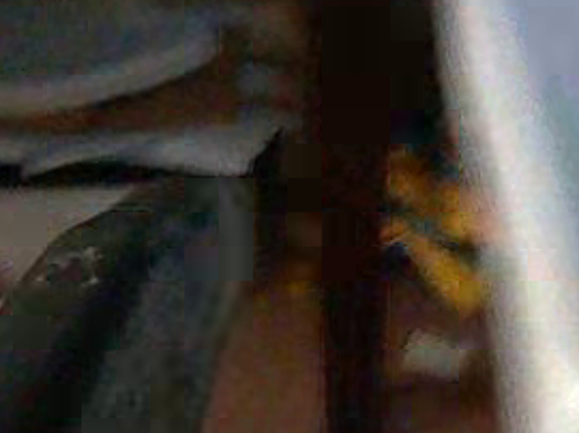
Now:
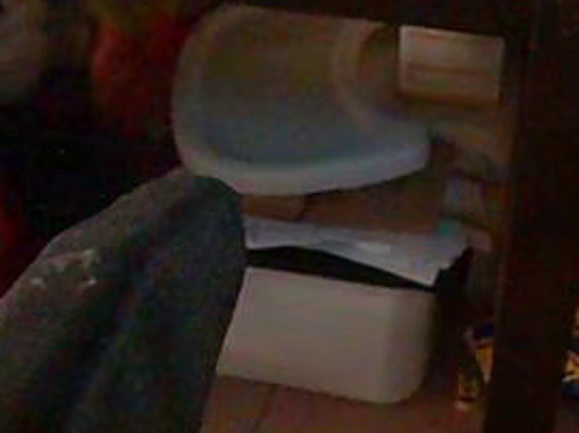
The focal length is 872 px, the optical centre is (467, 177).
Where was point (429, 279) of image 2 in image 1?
[243, 167]
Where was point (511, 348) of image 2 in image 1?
[330, 218]
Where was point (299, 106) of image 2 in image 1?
[63, 11]
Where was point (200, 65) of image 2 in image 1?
out of view
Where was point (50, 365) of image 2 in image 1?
on the gripper
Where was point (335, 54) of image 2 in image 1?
out of view
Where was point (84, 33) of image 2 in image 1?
out of view
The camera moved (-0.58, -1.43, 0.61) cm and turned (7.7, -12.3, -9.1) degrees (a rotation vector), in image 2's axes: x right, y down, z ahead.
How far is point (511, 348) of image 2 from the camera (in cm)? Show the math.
Match in image 1: (330, 218)
Lens distortion: small
With the camera's turn undone = (330, 218) rotated by (-7.7, 12.3, 9.1) degrees = (503, 328)
Disparity in y = 328 - 348 = -20 px
Pixels from centre = 328 - 177 = 151 px
Depth = (focal length * move down - pixels from centre * move ahead) / disparity = (872 * (-1.43) - 151 * 0.61) / (-20) = (-1246.96 - 92.11) / (-20) = -1339.07 / (-20) = 67.0 cm
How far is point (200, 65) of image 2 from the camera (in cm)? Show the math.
Match in image 1: out of view, so can't triangulate
Depth by eye ≈ 104.2 cm
